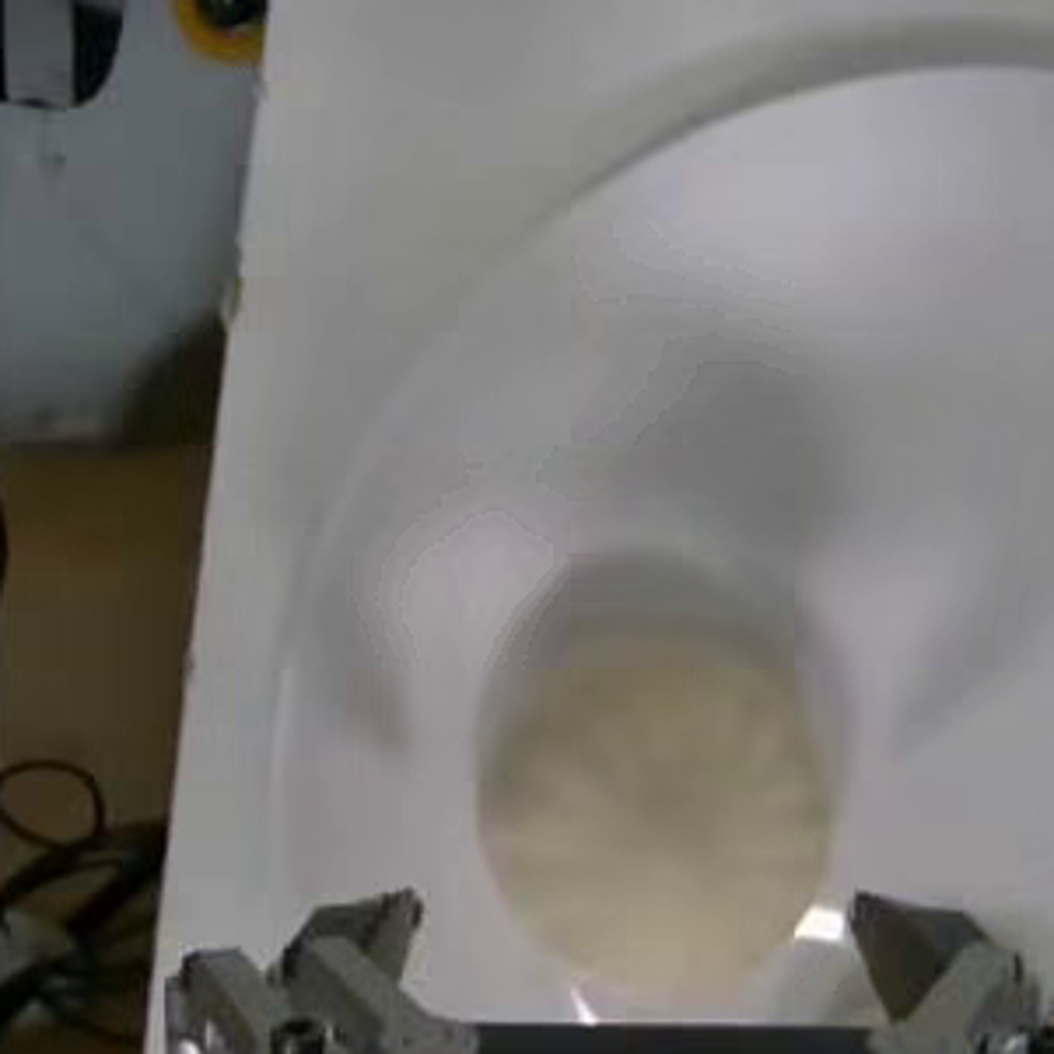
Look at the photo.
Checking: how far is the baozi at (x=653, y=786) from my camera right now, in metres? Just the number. 0.278
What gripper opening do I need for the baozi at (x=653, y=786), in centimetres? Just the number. 8.4
